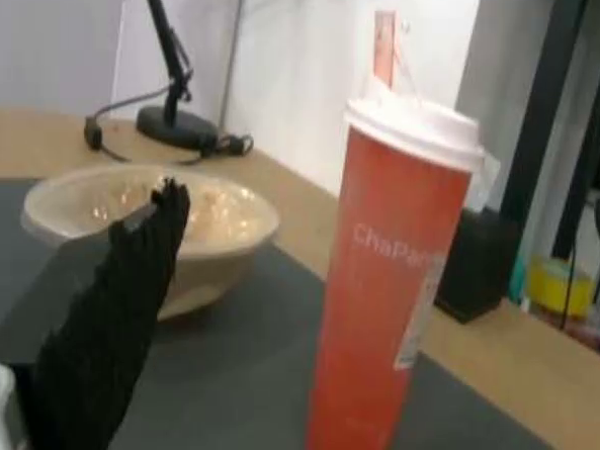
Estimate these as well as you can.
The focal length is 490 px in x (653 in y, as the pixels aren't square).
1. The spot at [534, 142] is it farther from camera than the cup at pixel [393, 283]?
yes
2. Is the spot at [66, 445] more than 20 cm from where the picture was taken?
no
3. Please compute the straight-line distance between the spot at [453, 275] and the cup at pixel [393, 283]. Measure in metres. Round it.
0.31 m
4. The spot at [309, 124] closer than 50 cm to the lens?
no
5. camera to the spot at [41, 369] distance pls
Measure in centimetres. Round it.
8 cm
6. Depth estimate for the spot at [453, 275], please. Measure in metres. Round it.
0.56 m
